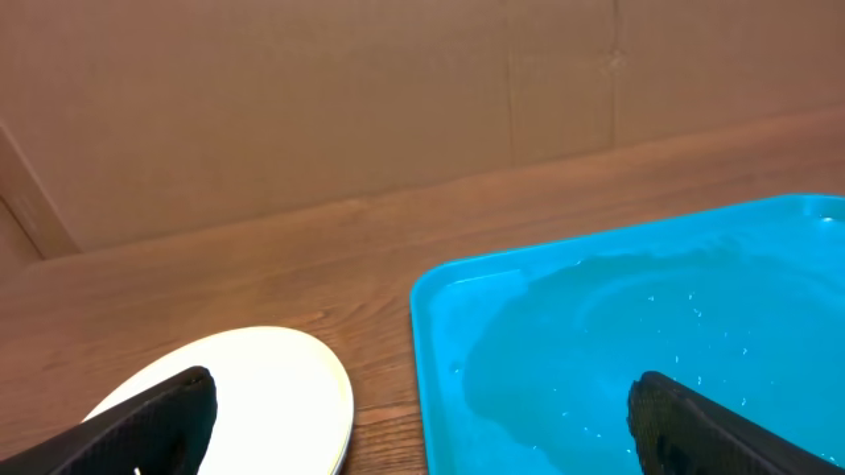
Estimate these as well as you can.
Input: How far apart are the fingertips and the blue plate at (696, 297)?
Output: About 31.6 cm
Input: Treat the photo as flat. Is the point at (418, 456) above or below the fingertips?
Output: Below
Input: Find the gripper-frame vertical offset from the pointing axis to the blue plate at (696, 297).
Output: Down 11.4 cm
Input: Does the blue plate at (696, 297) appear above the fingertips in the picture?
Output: Yes
